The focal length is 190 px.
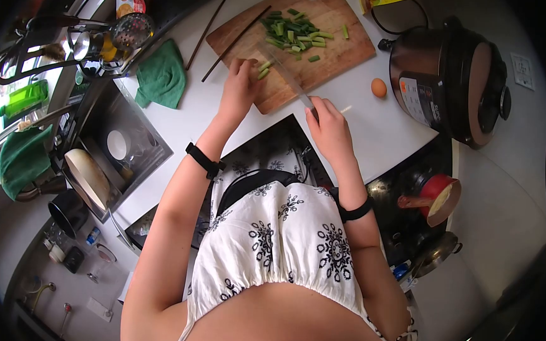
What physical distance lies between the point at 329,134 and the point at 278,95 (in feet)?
0.588

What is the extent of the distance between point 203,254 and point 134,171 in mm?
783

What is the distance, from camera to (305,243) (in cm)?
24.6

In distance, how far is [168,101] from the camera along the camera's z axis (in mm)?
435

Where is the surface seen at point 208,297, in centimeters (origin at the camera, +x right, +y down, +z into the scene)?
(-7.2, 14.4, 17.5)

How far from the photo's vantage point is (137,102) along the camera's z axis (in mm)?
424

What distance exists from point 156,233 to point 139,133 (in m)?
0.644

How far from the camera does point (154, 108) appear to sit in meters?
0.443

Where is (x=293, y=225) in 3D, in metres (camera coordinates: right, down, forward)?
(0.030, 0.082, 0.277)

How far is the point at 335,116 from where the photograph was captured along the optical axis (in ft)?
1.056

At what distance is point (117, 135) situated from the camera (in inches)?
23.63

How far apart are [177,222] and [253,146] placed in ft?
1.967

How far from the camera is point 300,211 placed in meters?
0.306

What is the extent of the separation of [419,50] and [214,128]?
1.855 ft

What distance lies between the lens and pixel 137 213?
2.037 feet

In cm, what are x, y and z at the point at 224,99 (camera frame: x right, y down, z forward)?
(-9.9, -14.6, 36.8)

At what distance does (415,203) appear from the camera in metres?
0.420

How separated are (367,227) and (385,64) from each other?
40.7 centimetres
